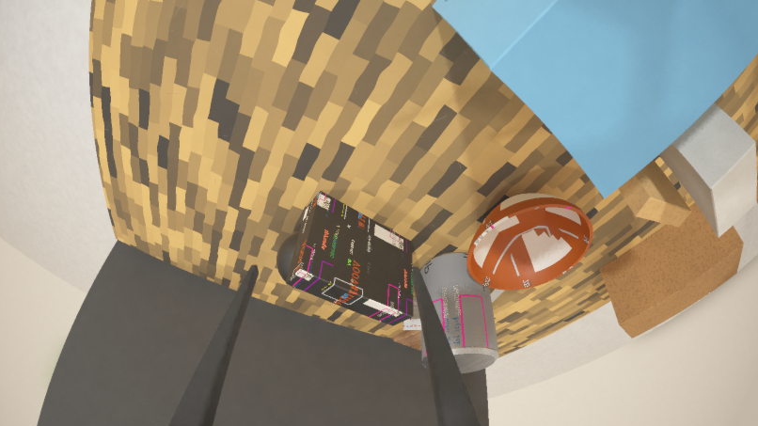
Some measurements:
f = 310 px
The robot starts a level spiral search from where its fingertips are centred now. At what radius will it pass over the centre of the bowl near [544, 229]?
6.5 inches

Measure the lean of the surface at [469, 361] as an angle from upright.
90 deg

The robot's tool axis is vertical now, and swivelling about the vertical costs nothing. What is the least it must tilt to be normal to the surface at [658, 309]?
1 deg

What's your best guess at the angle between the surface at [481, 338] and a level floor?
90 deg

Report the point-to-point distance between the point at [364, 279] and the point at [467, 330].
4.0 inches

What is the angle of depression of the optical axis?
45 deg

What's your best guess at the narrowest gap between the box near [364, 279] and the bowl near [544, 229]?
2.0 inches

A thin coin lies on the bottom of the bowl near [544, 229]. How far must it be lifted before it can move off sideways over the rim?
1.7 inches

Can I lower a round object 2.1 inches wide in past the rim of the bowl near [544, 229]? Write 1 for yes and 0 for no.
1

